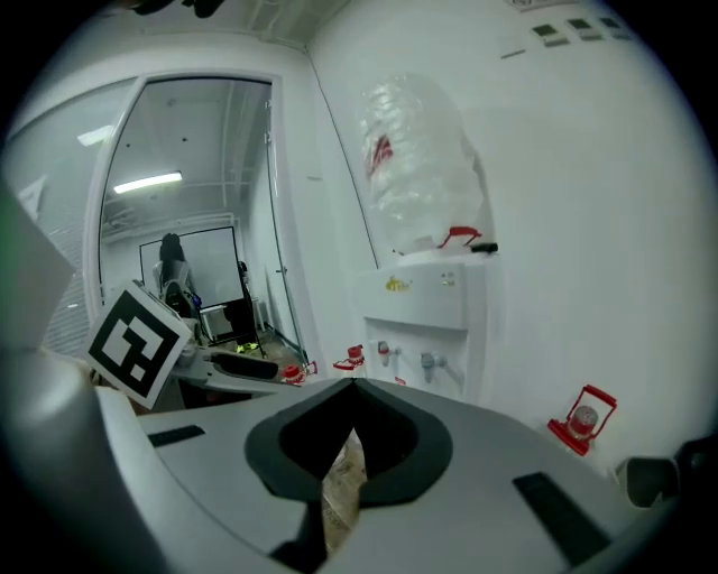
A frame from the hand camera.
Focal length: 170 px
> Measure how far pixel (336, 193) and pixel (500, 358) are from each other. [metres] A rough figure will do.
0.96 m
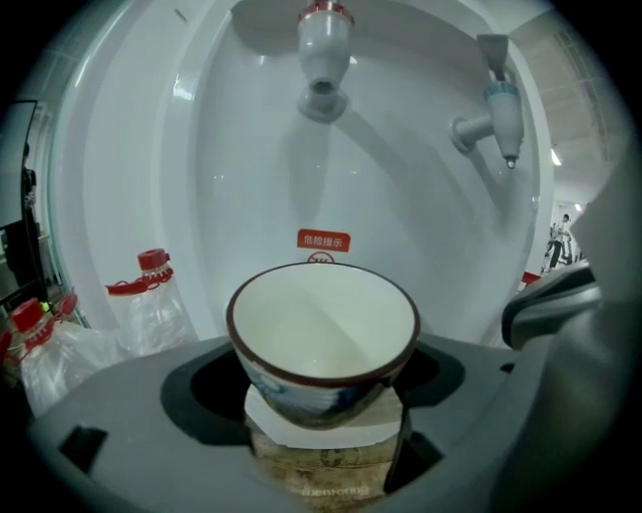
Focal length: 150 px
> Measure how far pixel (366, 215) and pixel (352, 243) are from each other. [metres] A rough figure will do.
0.02 m
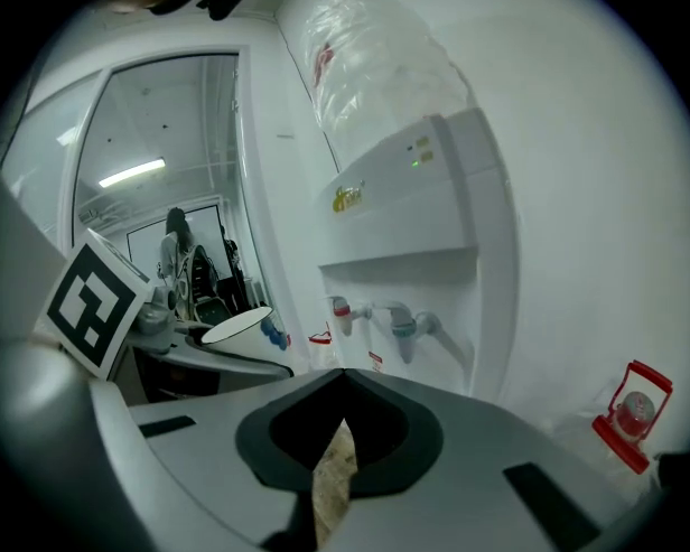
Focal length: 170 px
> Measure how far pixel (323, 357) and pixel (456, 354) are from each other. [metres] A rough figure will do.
0.51 m
